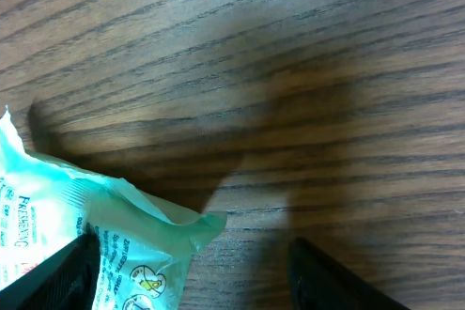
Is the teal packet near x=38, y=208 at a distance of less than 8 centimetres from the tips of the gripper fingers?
Yes

